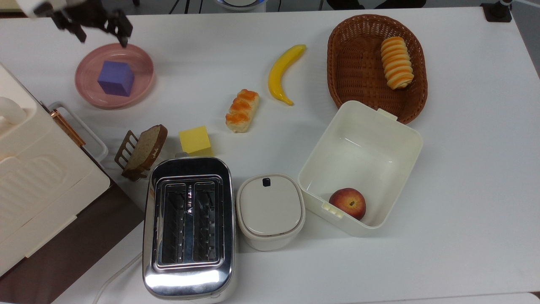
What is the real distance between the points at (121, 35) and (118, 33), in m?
0.007
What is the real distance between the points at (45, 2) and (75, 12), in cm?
5.8
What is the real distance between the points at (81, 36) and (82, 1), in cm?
16.0
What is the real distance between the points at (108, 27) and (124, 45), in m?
0.057
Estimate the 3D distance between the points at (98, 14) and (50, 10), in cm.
9.4
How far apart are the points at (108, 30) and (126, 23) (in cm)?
3.9
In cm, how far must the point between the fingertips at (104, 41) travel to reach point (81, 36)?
4.5
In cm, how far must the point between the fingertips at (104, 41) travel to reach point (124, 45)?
5.0
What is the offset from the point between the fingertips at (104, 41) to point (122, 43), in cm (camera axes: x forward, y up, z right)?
-1.7, -0.9, 4.7
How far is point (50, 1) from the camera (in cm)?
62.6
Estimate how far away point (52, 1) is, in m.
0.627
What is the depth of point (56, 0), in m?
0.627
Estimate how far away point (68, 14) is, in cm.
68.1
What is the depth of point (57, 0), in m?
0.629
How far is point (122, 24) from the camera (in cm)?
73.9
